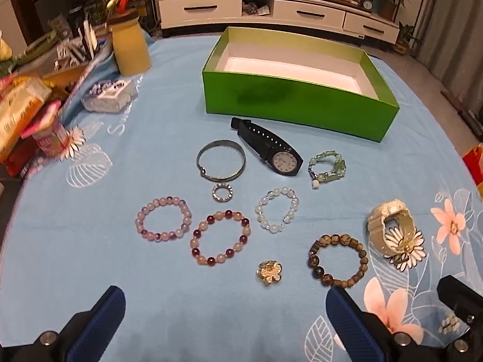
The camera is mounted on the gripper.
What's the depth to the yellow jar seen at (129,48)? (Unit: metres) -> 0.36 m.
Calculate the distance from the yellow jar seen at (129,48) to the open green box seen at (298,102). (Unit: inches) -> 13 in.
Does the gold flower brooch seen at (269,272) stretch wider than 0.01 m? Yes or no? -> Yes.
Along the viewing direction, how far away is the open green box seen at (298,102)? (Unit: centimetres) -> 29 cm.
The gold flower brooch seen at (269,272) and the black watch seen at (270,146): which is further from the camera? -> The black watch.
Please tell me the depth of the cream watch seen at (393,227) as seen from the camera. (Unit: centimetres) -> 24 cm.
